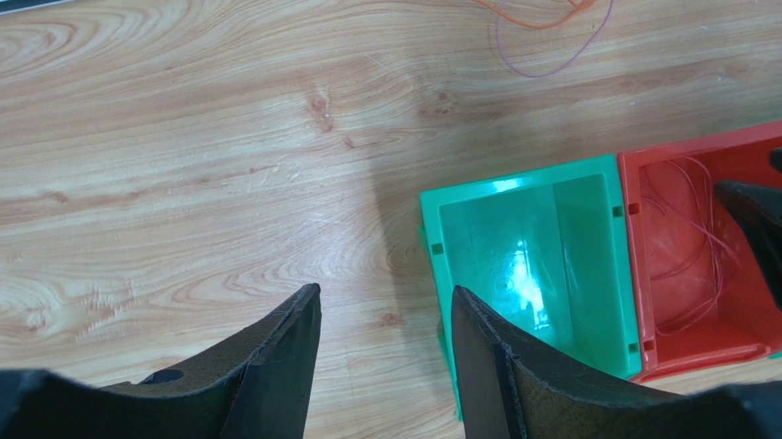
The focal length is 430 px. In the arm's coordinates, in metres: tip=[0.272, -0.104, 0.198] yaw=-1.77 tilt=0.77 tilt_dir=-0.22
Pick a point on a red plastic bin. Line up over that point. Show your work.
Red plastic bin: pixel (743, 331)
Where the gripper would land: (382, 242)
Gap right in the image ≈ 0.274 m
Gap up in the image ≈ -0.062 m
Image right, in the arm's axes = (cos(yaw), sin(yaw)) = (cos(-1.77), sin(-1.77)) = (-0.198, -0.980)
Image up, in the arm's axes = (-sin(yaw), cos(yaw)) = (0.980, -0.198)
Move = gap right × image right + gap up × image up = 0.274 × (-0.198, -0.980) + (-0.062) × (0.980, -0.198) = (-0.115, -0.256) m
Target = tip + move = (0.272, -0.104) + (-0.115, -0.256) = (0.157, -0.360) m
Distance to move = √((-0.115)² + (-0.256)²) = 0.281 m
Lined up already (within 0.02 m)? 0.281 ≥ 0.02, so no
